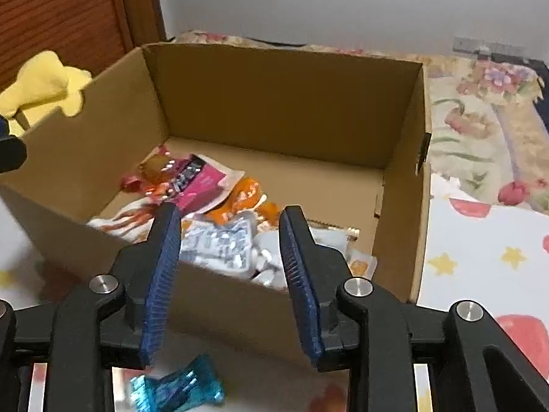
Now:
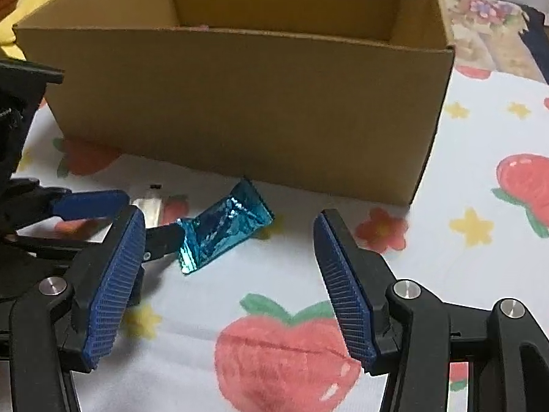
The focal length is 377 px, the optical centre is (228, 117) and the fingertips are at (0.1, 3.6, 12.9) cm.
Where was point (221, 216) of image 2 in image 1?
[176, 387]
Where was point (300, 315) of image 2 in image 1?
out of view
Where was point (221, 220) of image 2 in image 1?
[176, 390]
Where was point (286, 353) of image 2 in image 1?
out of view
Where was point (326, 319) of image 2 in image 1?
out of view
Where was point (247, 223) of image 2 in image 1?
[202, 395]
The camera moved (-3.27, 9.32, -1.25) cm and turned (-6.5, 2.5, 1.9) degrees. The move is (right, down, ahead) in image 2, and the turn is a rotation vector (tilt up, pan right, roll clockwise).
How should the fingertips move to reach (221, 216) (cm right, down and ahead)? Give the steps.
In image 1: (176, 387)
Lens distortion: too large to triangulate
Estimated depth ≈ 23.3 cm
Right of the camera ≈ -0.5 cm
Down from the camera ≈ 6.3 cm
Offset = (right, down, depth) - fingertips = (-0.5, 6.3, 23.3) - (0.1, 3.6, 12.9) = (-0.6, 2.7, 10.4) cm
Between the fingers? no
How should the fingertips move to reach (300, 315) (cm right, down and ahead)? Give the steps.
In image 1: out of view, so can't triangulate
Estimated depth ≈ 19.0 cm
Right of the camera ≈ 4.1 cm
Down from the camera ≈ 11.2 cm
Offset = (right, down, depth) - fingertips = (4.1, 11.2, 19.0) - (0.1, 3.6, 12.9) = (4.0, 7.6, 6.1) cm
Between the fingers? no
